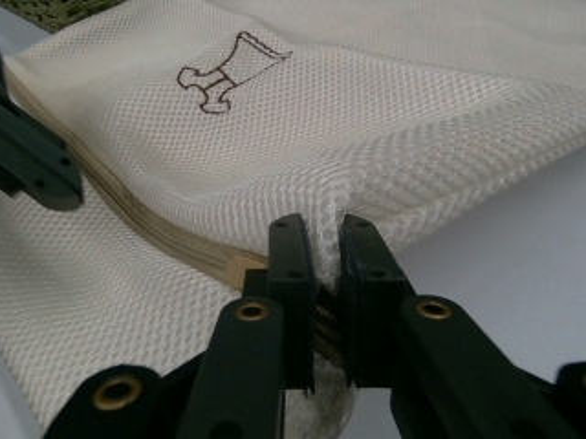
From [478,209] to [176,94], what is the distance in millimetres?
196

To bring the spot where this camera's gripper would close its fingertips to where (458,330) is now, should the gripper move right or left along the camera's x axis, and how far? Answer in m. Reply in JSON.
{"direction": "right", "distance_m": 0.020}

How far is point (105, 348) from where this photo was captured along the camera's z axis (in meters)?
0.15

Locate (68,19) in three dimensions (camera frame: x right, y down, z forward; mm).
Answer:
(-196, -176, 341)

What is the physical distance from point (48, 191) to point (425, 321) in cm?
13.2

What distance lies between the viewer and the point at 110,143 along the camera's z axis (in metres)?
0.24

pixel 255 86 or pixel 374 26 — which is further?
pixel 374 26

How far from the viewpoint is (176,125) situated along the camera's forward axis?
0.24 metres

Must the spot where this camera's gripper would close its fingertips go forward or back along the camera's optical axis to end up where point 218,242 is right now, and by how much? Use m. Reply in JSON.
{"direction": "forward", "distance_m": 0.051}

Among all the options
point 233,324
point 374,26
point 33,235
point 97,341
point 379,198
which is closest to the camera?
point 233,324

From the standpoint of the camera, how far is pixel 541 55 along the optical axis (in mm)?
299

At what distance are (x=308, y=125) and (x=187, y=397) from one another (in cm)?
19.5

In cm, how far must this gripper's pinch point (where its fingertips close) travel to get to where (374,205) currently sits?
2.9

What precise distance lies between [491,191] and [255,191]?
0.09m

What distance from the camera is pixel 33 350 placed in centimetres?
15.6

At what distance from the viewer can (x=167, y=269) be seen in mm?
178

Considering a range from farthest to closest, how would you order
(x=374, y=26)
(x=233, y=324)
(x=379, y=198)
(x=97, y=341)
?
(x=374, y=26)
(x=97, y=341)
(x=379, y=198)
(x=233, y=324)

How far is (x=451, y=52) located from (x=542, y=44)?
0.07 metres

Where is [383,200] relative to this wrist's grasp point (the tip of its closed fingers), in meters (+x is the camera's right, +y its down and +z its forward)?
(0.023, -0.013, 0.019)

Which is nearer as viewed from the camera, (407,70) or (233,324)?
(233,324)

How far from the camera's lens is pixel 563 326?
0.562 feet

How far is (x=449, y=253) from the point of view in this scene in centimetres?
19.7

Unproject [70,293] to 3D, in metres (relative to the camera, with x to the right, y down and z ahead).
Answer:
(-0.101, 0.034, 0.178)

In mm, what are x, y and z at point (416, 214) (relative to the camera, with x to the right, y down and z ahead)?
(43, -2, 141)

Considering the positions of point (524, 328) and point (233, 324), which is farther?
point (524, 328)

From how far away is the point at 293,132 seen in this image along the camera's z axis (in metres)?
0.23

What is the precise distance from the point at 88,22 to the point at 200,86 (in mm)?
143
